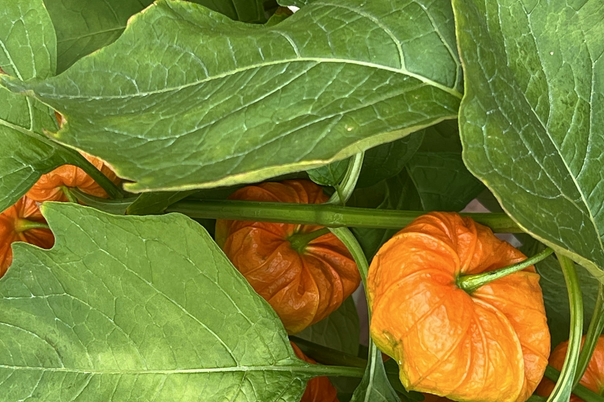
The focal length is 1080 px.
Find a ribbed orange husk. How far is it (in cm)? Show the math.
Location: (458, 320)
Edges: (397, 232), (523, 401)
Size in the image = sqrt((523 - 397)^2 + (401 - 232)^2) = 211 px
Real size: about 5.2 cm
Distance = focal length * real size / size in the image = 1080 * 5.2 / 211 = 26.6 cm
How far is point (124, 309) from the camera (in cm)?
26.2
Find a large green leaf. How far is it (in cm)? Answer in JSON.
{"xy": [113, 366], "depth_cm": 26.2}
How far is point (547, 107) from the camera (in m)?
0.240
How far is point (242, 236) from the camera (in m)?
0.303
